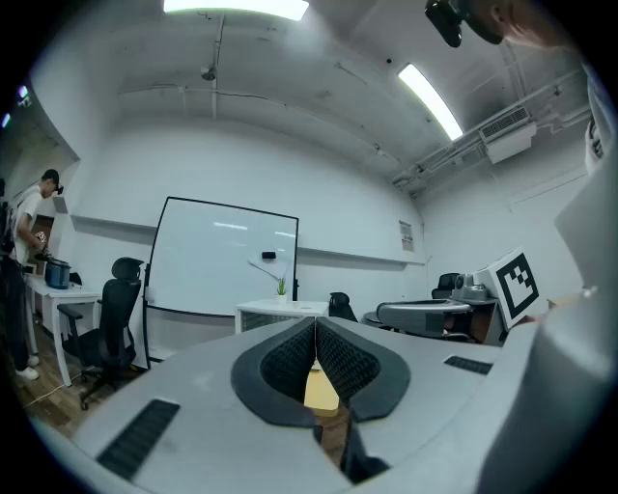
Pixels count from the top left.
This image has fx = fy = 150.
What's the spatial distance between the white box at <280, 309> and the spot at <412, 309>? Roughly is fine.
approx. 0.6 meters
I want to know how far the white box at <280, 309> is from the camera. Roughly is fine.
approx. 0.6 meters
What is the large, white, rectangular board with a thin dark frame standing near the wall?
a whiteboard
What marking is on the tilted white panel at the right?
a black and white square marker pattern
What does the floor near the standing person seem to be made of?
wood or wood-look planks
